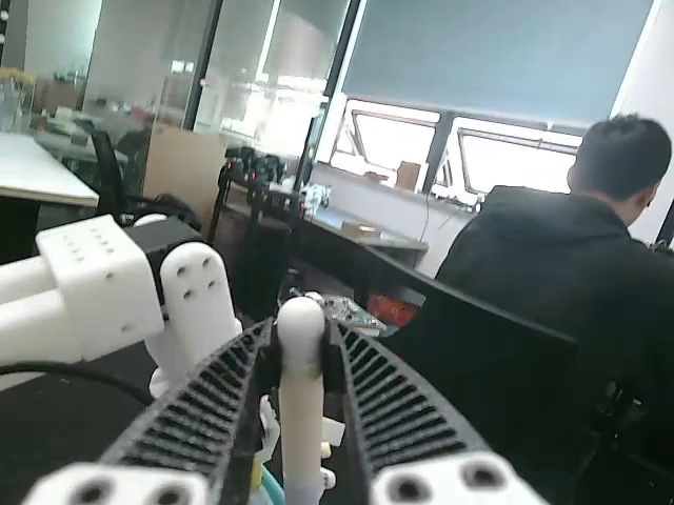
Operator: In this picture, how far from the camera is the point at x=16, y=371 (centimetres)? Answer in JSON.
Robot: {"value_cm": 15.3}
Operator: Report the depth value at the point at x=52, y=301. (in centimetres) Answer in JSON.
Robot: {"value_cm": 16.0}
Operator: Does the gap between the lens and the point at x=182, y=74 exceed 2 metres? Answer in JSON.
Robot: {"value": true}
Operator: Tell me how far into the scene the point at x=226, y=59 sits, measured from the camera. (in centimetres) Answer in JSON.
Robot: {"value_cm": 326.1}
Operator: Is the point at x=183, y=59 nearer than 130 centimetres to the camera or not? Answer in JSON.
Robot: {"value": false}
